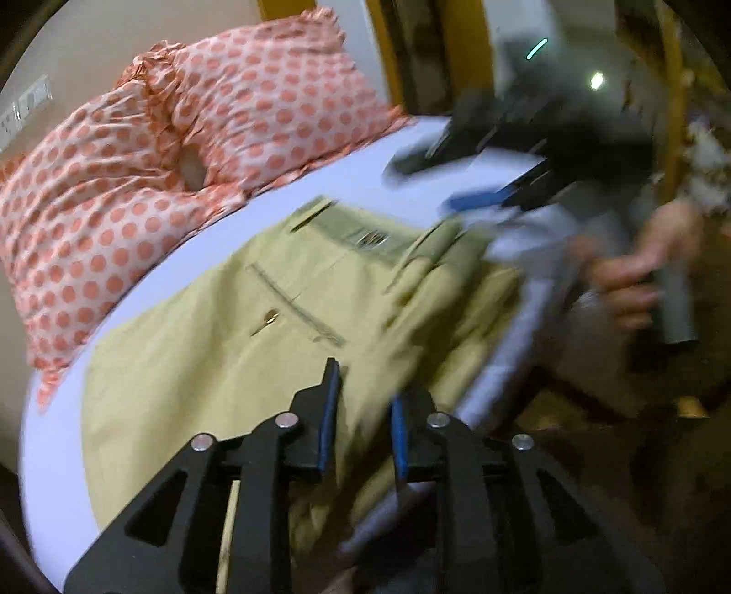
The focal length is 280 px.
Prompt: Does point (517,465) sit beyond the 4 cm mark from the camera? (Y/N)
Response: Y

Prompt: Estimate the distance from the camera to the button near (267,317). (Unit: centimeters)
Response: Approximately 18.6 cm

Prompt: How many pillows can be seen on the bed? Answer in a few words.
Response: Two pillows

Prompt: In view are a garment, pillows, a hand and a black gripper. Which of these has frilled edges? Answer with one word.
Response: Pillows

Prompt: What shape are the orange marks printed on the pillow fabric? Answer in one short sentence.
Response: The marks are round.

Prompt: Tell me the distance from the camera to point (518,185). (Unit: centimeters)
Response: Approximately 18.7 cm

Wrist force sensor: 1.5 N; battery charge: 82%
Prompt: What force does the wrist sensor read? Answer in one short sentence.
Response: The wrist force sensor reads 1.5 N.

